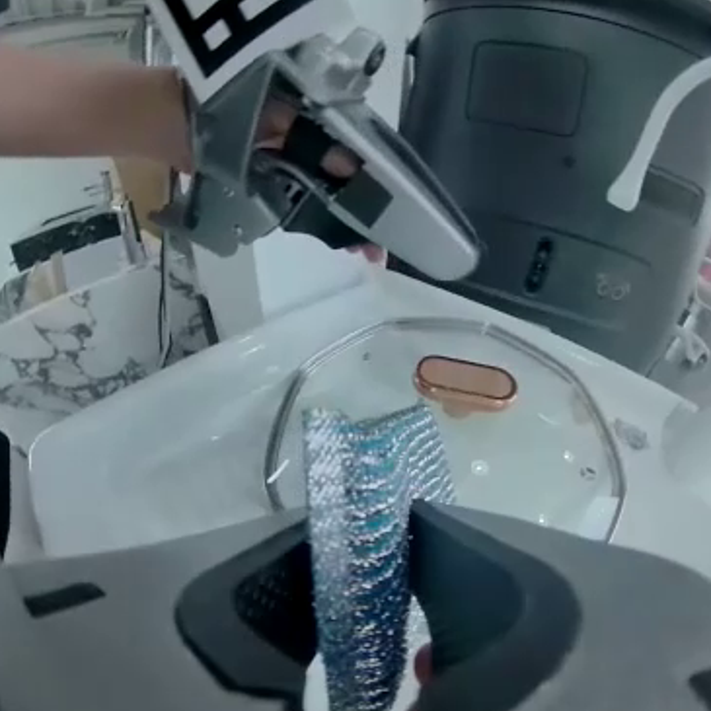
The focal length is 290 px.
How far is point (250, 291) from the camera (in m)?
0.335
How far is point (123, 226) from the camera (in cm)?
51.6
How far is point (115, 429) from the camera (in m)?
0.189
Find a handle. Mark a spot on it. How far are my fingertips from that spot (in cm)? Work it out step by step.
Where the fingertips would meet: pixel (366, 492), depth ~ 10.7 cm
Handle: pixel (466, 382), depth ~ 19.6 cm
Ahead = object depth - fingertip depth = 19.6 - 10.7 = 8.9 cm
Right of the fingertips ~ 6.3 cm
Down from the fingertips ~ -3.4 cm
Straight-line distance = sqrt(ahead**2 + right**2 + down**2) = sqrt(8.9**2 + 6.3**2 + (-3.4)**2) = 11.4 cm
